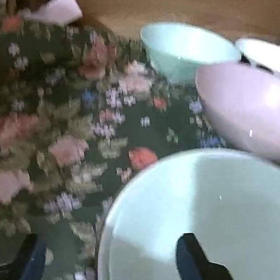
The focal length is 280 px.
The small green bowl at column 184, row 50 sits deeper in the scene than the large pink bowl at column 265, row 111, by 10.9 centimetres.
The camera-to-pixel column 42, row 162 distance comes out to 23.5 centimetres.
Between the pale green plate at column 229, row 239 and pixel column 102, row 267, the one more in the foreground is pixel column 102, row 267.
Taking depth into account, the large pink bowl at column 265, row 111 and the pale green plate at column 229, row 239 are 18.5 centimetres apart.
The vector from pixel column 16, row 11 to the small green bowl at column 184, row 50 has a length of 26.4 centimetres.
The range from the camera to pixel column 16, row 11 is 25.6 centimetres.
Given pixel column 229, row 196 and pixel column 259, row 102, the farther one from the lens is pixel column 259, row 102.
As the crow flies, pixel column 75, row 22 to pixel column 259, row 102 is 27.5 centimetres.
